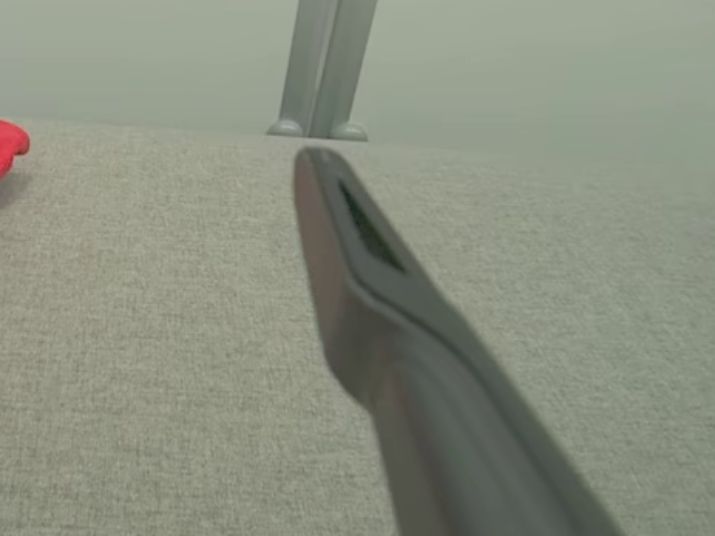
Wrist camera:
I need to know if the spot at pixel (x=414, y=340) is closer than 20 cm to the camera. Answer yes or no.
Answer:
Yes.
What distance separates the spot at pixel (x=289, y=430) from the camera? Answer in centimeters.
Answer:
28.7 cm.
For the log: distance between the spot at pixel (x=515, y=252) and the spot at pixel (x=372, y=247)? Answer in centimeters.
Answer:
33.3 cm.
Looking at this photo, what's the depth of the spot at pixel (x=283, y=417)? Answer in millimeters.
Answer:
290 mm.
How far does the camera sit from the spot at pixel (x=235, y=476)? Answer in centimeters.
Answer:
26.5 cm.
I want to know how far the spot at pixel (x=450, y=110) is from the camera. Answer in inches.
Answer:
33.1 in.
